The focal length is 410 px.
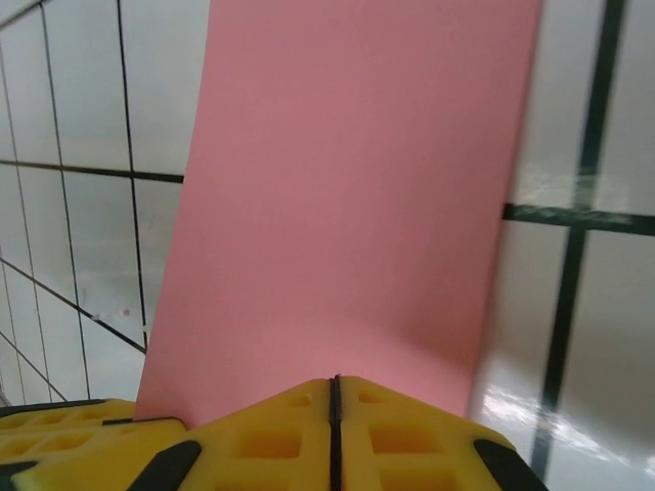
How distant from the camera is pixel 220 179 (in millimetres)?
155

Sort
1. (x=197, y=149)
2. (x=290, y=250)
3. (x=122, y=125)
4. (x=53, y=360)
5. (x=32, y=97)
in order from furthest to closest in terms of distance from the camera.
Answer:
(x=53, y=360) → (x=32, y=97) → (x=122, y=125) → (x=197, y=149) → (x=290, y=250)

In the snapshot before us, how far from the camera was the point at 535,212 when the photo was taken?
0.090 meters

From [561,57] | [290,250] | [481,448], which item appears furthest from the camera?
[290,250]

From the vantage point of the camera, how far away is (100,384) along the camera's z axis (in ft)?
0.944

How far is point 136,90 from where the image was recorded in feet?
0.628

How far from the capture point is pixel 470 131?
3.81 inches

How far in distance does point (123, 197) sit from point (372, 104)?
16.3 centimetres

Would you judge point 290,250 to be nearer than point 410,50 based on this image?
No

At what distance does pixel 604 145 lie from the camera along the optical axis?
0.080 meters

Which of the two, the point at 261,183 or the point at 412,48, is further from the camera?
the point at 261,183

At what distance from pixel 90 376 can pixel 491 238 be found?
0.312 m

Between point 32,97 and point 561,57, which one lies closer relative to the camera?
point 561,57

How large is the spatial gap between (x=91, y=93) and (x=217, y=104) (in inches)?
4.68

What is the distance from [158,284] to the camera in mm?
209

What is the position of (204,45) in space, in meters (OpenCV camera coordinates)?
(-0.047, -0.079, 0.154)

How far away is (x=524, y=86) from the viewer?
3.45 inches

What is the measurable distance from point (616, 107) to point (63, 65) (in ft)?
0.926

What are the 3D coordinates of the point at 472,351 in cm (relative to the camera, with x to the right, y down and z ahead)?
(3.8, 2.6, 10.5)

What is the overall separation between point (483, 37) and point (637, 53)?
30 millimetres

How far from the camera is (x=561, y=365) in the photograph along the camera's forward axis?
0.092m

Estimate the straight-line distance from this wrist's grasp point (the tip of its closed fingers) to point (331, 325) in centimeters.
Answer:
4.1

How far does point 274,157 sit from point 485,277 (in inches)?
3.09

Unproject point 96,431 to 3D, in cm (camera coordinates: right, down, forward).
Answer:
(-6.5, 5.1, 11.2)

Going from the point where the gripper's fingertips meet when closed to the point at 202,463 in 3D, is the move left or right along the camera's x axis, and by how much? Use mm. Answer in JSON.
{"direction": "left", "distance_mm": 20}

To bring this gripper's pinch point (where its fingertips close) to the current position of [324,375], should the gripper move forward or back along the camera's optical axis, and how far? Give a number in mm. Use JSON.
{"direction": "forward", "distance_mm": 43}

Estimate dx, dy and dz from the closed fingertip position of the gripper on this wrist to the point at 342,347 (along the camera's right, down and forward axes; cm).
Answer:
(0.3, -0.3, 3.8)
